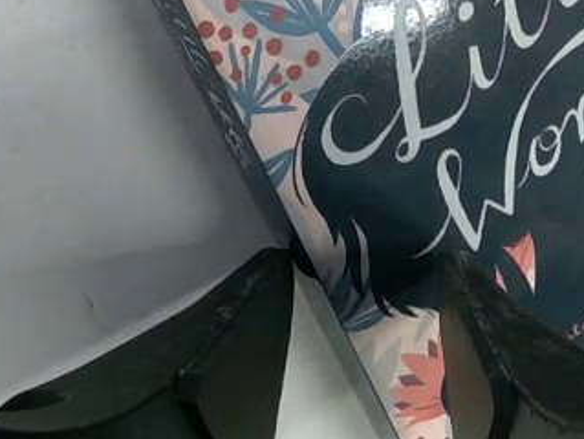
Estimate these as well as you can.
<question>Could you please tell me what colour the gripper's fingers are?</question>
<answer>The gripper's fingers are black.</answer>
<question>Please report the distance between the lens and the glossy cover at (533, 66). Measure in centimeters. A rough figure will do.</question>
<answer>The glossy cover at (533, 66) has a depth from the camera of 14 centimetres.</answer>
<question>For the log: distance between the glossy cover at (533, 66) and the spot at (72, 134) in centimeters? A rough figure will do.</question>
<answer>The 3D distance between the glossy cover at (533, 66) and the spot at (72, 134) comes to 9 centimetres.</answer>
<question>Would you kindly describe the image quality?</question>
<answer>Slightly soft and grainy, with some glare.</answer>
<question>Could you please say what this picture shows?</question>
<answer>The picture shows a close-up of a gripper's two dark fingers at the edge of an illustrated book with flowers, berries and pale script lettering on its cover, lying on a light grey surface.</answer>
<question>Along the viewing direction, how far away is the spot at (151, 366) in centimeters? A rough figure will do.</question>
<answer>The camera depth at the spot at (151, 366) is 9 centimetres.</answer>
